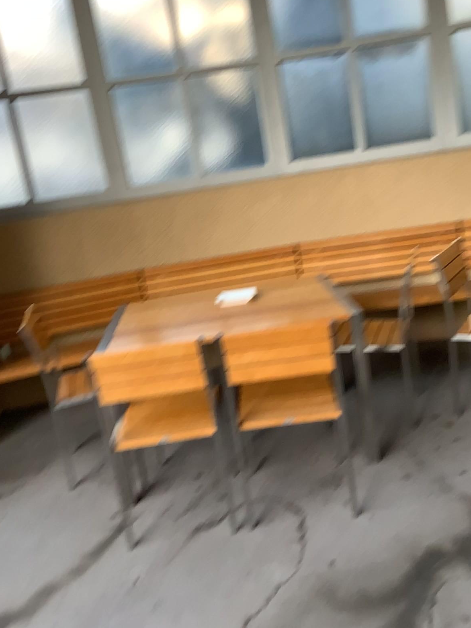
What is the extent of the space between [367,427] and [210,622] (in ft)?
4.80

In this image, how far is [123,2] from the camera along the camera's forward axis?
4129mm

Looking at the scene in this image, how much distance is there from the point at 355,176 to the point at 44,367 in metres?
2.39

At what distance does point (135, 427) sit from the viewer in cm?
270

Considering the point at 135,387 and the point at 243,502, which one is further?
the point at 243,502

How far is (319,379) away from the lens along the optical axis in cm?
274

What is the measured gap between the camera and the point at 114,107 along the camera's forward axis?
4260mm

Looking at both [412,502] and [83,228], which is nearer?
[412,502]

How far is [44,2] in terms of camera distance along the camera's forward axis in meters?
4.05

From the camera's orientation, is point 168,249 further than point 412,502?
Yes

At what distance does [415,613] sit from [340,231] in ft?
9.00

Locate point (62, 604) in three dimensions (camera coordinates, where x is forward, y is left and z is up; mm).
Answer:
(2394, 631, -1064)

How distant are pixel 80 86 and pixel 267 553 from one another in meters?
3.18

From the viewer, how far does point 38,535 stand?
287 centimetres

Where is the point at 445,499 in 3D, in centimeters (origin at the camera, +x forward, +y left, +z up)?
(263, -86, -76)

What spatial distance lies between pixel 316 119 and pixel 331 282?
1.13 m

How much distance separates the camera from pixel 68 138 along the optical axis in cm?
426

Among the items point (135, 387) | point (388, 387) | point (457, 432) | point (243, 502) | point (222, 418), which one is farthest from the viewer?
point (388, 387)

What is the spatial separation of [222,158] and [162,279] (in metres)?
0.94

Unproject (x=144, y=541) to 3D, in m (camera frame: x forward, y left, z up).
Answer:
(2.69, 0.38, -0.94)

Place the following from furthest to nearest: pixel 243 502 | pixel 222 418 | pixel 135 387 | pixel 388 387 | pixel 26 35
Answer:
pixel 26 35 > pixel 388 387 > pixel 243 502 > pixel 222 418 > pixel 135 387

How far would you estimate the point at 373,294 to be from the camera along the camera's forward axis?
4083mm

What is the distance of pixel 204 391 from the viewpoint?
254 centimetres
